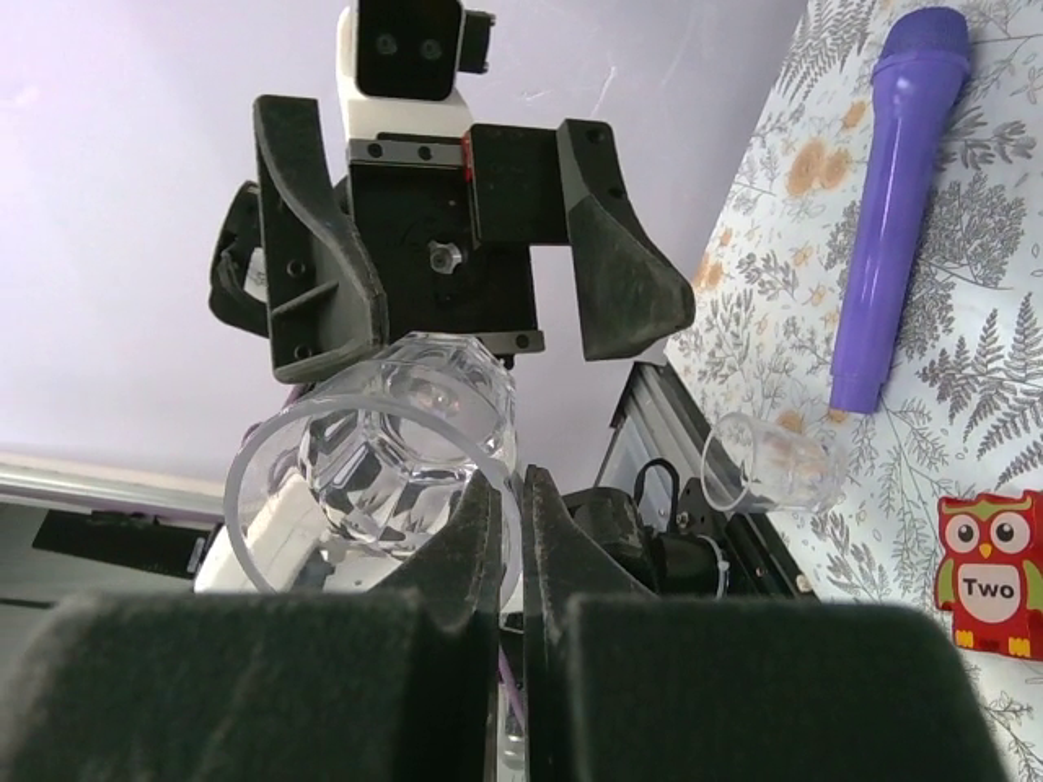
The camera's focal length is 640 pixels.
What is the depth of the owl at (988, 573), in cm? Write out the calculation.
Actual size ≈ 6.8 cm
Endpoints: (988, 494), (988, 650)
Apparent size = 650 − 494 = 156 px
Depth = focal length × actual size / apparent size = 640 × 6.8 / 156 = 27.9 cm
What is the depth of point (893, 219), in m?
0.365
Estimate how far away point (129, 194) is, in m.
0.629
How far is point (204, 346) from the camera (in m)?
0.718
